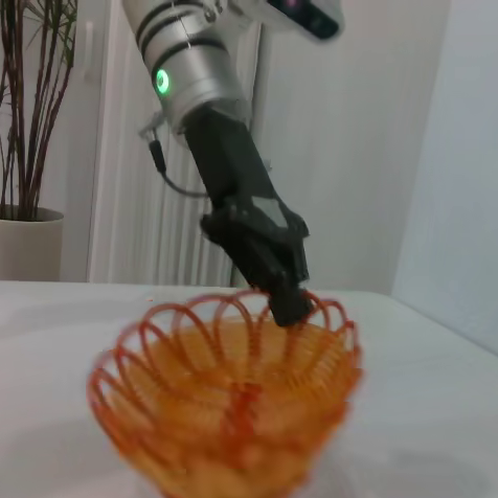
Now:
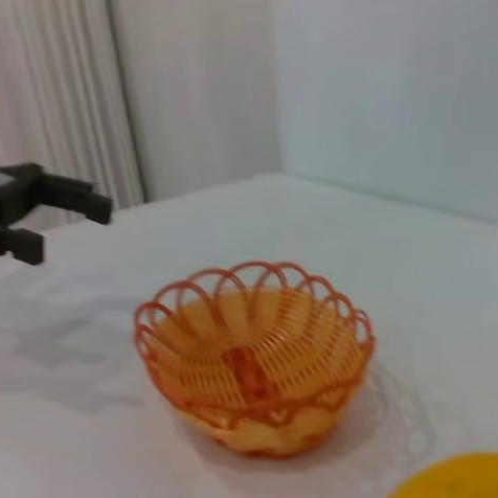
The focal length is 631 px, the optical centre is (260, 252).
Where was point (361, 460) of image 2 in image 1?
out of view
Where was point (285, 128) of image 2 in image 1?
[404, 250]
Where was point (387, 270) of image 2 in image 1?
[496, 437]
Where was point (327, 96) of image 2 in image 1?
[461, 233]
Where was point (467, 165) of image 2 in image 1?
out of view
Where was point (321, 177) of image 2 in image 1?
[430, 310]
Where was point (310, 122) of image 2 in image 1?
[433, 252]
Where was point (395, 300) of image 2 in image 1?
out of view
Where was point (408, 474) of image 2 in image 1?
out of view
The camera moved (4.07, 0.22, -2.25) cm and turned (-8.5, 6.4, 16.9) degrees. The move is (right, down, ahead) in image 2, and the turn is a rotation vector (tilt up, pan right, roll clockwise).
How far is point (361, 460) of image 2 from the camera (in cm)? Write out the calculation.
In image 1: out of view, so can't triangulate
Depth by eye ~ 33.3 cm
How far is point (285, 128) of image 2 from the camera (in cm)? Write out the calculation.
In image 1: (404, 250)
Lens distortion: small
Without the rotation = (404, 250) rotated by (8.5, -6.4, -16.9) degrees = (313, 126)
Disparity in x = 313 - 285 = 28 px
Pixels from centre = 313 - 260 = 53 px
Depth = (focal length * move right - pixels from centre * move ahead) / disparity = (631 * 4.07 - 53 * (-2.25)) / 28 = (2568.17 - (-119.25)) / 28 = 2687.42 / 28 = 96.0 cm
